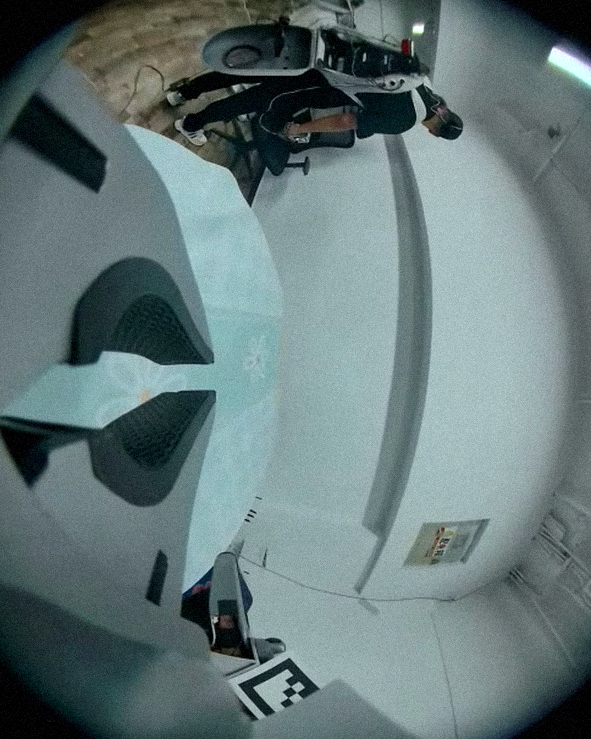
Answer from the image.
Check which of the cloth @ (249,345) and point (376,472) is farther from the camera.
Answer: point (376,472)
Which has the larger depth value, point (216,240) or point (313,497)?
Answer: point (313,497)
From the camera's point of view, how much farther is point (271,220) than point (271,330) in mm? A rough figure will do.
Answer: 648 mm
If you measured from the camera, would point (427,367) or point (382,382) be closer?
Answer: point (427,367)
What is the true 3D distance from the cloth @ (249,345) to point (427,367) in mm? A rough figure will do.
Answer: 911 mm
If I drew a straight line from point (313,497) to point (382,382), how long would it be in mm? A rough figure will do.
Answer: 907 mm
